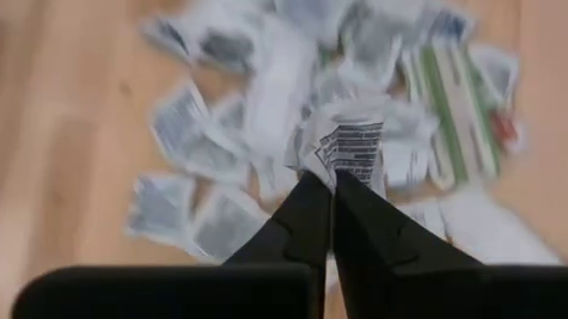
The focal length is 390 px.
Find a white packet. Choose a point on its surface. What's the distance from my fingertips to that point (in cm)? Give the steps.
Where the fingertips would meet: at (329, 184), depth ≈ 10.9 cm
White packet: at (164, 192), depth ≈ 24.9 cm
Ahead = object depth - fingertip depth = 24.9 - 10.9 = 14.0 cm
Right of the fingertips ≈ -9.2 cm
Down from the fingertips ≈ 3.0 cm
Straight-line distance = √(ahead² + right² + down²) = √(14.0² + (-9.2)² + 3.0²) = 17.0 cm
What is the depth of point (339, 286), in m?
0.22
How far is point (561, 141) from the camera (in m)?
0.21
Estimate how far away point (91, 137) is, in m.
0.27
